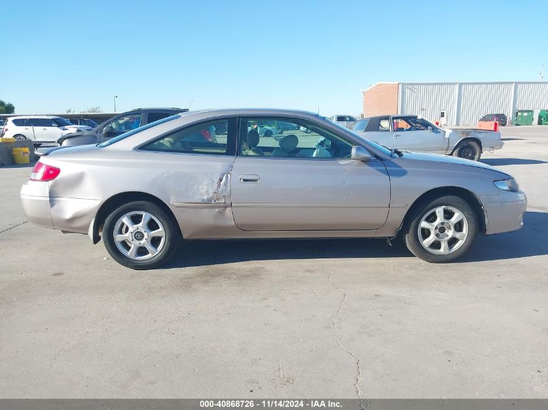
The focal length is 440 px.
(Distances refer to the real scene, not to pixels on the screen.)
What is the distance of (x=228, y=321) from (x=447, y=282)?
2146mm

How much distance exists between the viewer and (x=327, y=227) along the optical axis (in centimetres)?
455

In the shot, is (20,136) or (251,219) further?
(20,136)

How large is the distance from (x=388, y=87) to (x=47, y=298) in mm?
57044

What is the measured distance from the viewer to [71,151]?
183 inches

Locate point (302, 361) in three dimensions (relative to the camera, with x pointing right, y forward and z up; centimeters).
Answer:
(19, 292, -103)

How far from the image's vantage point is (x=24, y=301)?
388cm

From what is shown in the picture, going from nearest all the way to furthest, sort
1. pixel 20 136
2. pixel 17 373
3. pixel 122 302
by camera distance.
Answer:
pixel 17 373 → pixel 122 302 → pixel 20 136

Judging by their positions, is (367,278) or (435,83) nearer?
(367,278)

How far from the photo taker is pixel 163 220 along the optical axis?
441 centimetres

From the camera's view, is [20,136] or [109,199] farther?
[20,136]

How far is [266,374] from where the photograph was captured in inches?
110

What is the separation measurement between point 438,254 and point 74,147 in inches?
164

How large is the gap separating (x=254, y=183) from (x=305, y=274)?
3.43 feet

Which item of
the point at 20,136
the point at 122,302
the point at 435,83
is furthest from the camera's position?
the point at 435,83

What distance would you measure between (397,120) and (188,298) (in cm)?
1077

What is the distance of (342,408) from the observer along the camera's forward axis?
2471mm

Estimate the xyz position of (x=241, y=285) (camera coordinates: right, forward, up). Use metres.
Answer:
(-0.31, 4.15, -0.76)

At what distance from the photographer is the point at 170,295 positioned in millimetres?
3953

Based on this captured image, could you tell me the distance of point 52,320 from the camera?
3520 mm

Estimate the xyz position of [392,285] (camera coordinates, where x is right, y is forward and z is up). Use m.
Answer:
(1.10, 4.12, -0.76)

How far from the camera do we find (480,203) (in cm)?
464

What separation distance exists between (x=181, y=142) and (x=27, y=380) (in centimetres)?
258
